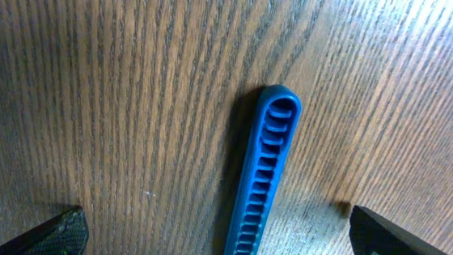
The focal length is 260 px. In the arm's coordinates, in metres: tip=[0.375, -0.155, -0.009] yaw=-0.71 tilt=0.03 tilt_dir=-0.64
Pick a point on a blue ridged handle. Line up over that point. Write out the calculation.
Blue ridged handle: at (263, 175)
Where the gripper would land: (211, 215)
Offset right in the image ≈ 0.016 m
Offset up in the image ≈ 0.024 m
Image right, in the arm's axes = (cos(yaw), sin(yaw)) = (cos(-0.71), sin(-0.71)) = (0.758, -0.652)
Image up, in the arm's axes = (-sin(yaw), cos(yaw)) = (0.652, 0.758)
Move = offset right × image right + offset up × image up = 0.016 × (0.758, -0.652) + 0.024 × (0.652, 0.758) = (0.028, 0.008) m
New position = tip + move = (0.375, -0.155) + (0.028, 0.008) = (0.403, -0.147) m
Length of the move = √(0.028² + 0.008²) = 0.029 m
Lined up before moving (within 0.02 m)? 0.029 ≥ 0.02, so no
